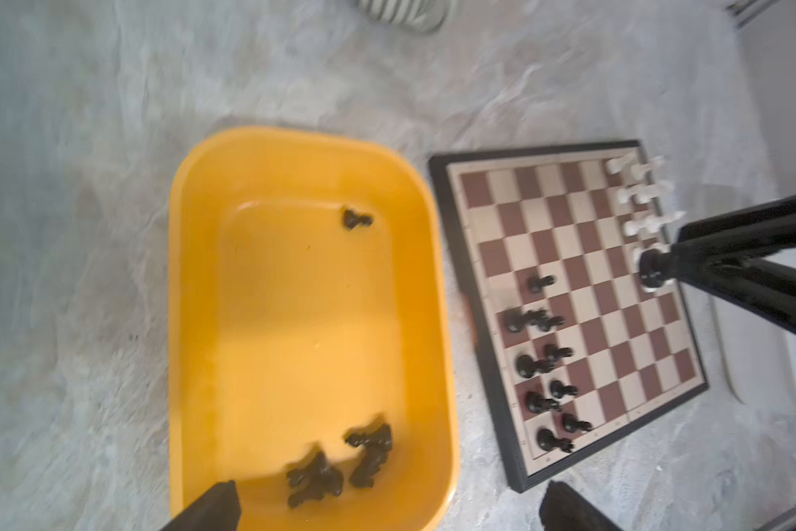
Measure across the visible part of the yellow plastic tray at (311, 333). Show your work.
Physical size: about 16.3 cm
Edge pixels: (170, 355), (449, 353)
Size in the image = sqrt((449 - 170)^2 + (355 - 353)^2) = 279 px
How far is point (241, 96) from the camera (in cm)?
26.6
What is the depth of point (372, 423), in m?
0.261
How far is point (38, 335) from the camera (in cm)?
20.3
